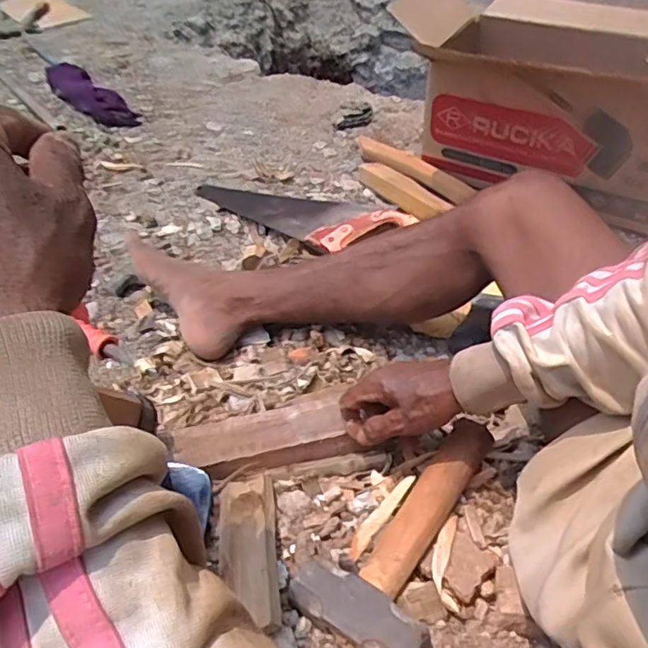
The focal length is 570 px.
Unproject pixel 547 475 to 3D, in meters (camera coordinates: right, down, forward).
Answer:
(0.188, 0.127, 0.474)

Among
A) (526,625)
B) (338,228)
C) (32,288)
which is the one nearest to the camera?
(32,288)

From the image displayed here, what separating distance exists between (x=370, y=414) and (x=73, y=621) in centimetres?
42.8

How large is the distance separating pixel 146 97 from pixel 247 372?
0.886 metres

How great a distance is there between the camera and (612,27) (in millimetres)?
1046

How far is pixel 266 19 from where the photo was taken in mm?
2268

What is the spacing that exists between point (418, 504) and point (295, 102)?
109.5 centimetres

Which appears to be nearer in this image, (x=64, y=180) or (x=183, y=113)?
(x=64, y=180)

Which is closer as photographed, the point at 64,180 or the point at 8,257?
the point at 8,257

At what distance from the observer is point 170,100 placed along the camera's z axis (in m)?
1.289

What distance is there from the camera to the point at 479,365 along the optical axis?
47.5cm

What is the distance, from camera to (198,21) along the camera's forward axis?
1.881 metres

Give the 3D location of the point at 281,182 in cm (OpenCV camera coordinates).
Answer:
(-8.2, -26.9, 107.9)

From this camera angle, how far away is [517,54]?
1064 mm

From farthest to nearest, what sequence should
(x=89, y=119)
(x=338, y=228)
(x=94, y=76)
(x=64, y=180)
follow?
1. (x=94, y=76)
2. (x=89, y=119)
3. (x=338, y=228)
4. (x=64, y=180)

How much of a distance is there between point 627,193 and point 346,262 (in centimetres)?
54.2

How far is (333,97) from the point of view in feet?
4.434

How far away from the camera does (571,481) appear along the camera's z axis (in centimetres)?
45.6

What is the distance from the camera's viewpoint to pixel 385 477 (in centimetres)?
56.5

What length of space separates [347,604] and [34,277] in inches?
13.90

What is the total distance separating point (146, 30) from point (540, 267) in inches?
60.67

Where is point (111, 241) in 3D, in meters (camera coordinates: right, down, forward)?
(-0.348, -0.135, 0.926)

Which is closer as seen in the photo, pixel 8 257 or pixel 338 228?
pixel 8 257
